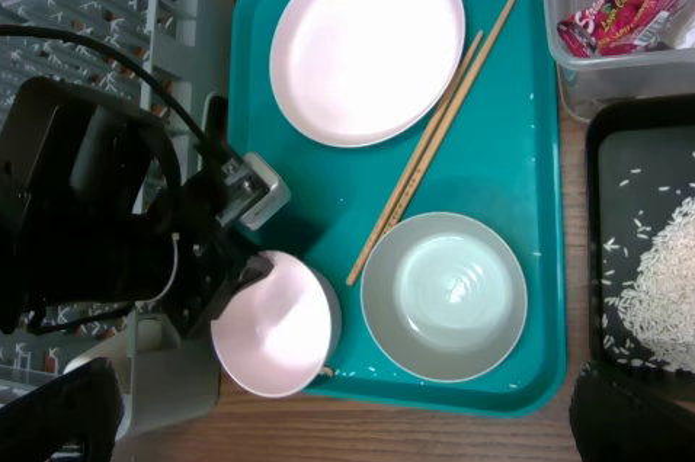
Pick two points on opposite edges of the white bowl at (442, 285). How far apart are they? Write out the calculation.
True span ~ 12.1 cm
Edge pixels: (444, 214), (444, 381)
Apparent span = 381 - 214 = 167 px
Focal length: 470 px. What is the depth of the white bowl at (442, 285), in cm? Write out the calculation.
Distance from the camera = focal length * true span / apparent span = 470 * 12.1 / 167 = 34.1 cm
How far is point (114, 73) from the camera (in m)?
0.549
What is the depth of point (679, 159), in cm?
32.3
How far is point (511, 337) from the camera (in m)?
0.332
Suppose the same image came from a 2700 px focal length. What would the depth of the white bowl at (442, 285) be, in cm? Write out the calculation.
Distance from the camera = focal length * true span / apparent span = 2700 * 12.1 / 167 = 195.6 cm
